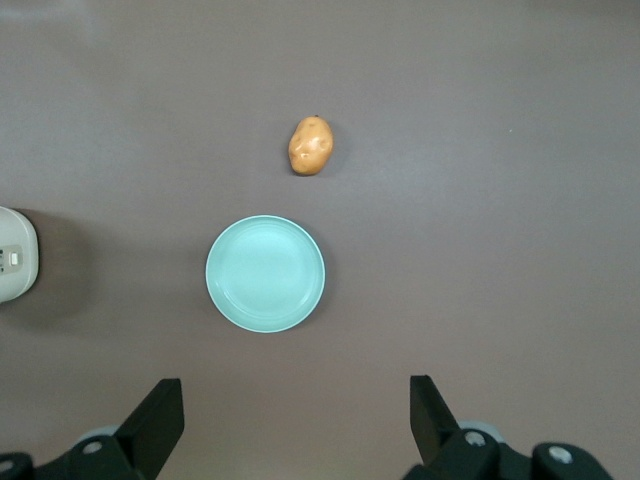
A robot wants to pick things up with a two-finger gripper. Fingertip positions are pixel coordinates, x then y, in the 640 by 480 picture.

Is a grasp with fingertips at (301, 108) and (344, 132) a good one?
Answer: No

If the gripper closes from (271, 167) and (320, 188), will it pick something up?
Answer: No

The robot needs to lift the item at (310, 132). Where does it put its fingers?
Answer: [[287, 135], [335, 159]]

